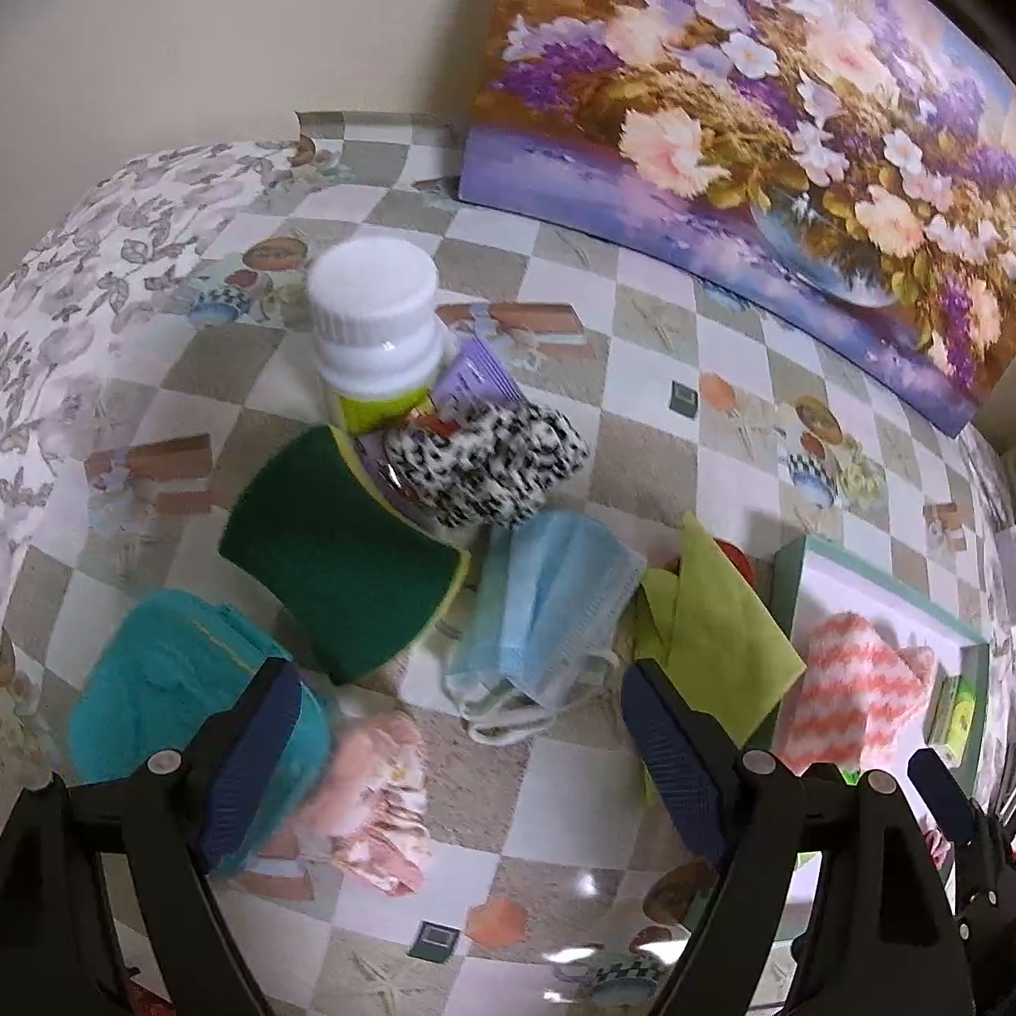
object length the blue face mask @ (557, 587)	10.0 centimetres
the blue face mask @ (557, 587) camera distance	20.4 centimetres
larger camera distance the yellow-green cloth @ (700, 622) or the teal cloth @ (179, 661)	the yellow-green cloth
